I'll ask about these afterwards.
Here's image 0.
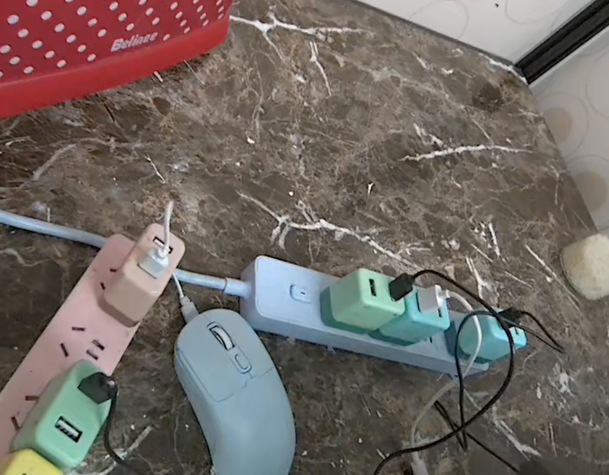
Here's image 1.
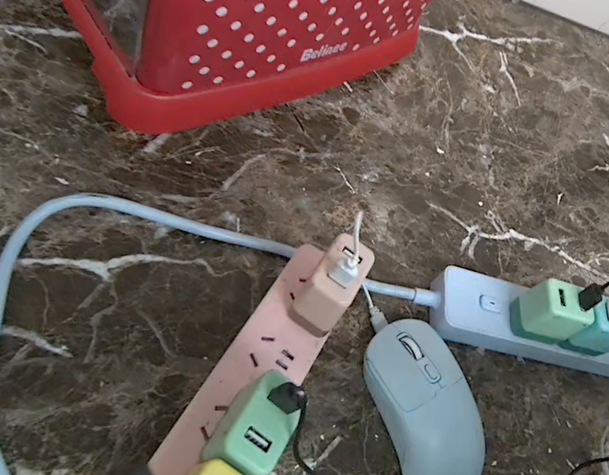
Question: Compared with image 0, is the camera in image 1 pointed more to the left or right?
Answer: left

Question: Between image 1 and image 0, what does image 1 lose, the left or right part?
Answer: right

